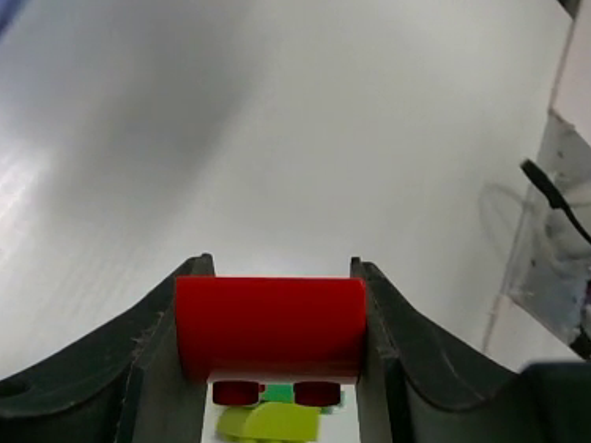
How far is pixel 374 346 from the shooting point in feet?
0.310

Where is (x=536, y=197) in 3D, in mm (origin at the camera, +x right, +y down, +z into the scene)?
(212, -21, 537)

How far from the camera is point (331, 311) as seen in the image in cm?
10.4

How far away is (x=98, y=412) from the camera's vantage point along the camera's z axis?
0.224 feet

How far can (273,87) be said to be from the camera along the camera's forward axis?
0.407 metres

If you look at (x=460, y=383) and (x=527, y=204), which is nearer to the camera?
(x=460, y=383)

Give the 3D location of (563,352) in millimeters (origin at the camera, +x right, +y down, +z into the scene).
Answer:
(226, 110, 518)

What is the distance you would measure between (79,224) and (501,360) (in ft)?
1.074

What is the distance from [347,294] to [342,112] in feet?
1.126

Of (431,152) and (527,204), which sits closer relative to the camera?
(431,152)

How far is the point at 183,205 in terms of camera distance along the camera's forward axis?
1.171 feet

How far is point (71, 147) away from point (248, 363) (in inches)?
10.05

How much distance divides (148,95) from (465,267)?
27.0cm

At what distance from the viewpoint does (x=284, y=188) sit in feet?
1.303

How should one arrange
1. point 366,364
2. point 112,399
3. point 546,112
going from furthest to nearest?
point 546,112 > point 366,364 > point 112,399

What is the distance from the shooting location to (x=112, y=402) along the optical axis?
0.240 feet

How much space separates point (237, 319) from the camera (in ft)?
0.343

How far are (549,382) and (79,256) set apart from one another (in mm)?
311

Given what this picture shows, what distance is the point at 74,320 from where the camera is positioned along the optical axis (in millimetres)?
313

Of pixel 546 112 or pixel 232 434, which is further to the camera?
pixel 546 112

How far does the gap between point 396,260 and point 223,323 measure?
13.53 inches

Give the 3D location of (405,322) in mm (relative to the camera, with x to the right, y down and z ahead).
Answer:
(18, 16, 101)

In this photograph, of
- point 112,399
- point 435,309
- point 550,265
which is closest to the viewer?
point 112,399
